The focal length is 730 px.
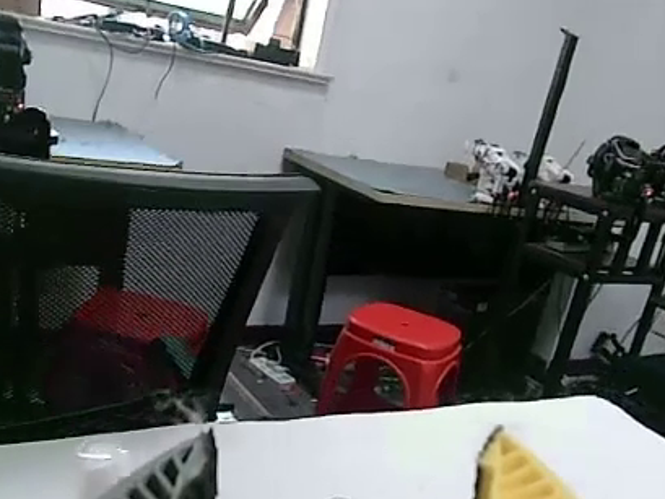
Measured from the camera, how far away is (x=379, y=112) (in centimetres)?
269.7

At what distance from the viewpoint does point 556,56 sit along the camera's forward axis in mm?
2993

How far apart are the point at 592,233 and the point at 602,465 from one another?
164.2 cm

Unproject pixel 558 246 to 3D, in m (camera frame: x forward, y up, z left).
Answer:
(2.340, 0.007, -0.695)

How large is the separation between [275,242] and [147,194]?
138 mm

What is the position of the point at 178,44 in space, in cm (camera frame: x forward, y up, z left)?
(223.1, 61.7, 46.7)

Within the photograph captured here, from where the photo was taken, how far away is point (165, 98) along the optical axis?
225.8 centimetres

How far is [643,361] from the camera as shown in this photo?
219.3cm

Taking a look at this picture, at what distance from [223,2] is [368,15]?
1.623ft

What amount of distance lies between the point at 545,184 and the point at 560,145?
2.805 ft

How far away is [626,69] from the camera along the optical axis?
2944 millimetres

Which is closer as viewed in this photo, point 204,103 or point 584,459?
point 584,459

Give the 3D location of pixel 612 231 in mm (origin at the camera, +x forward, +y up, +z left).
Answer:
(2135, 47, -778)

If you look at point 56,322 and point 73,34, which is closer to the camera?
point 56,322

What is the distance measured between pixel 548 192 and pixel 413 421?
175.1cm

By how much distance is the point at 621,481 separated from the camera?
63.7cm

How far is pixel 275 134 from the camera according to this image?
249.6cm

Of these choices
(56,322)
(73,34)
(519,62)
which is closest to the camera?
(56,322)

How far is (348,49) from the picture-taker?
2.559 m

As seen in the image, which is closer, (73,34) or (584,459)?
(584,459)

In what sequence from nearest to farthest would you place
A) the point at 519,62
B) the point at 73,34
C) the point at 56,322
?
the point at 56,322 → the point at 73,34 → the point at 519,62

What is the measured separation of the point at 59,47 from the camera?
2.057 meters

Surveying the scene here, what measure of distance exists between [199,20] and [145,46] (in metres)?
0.269
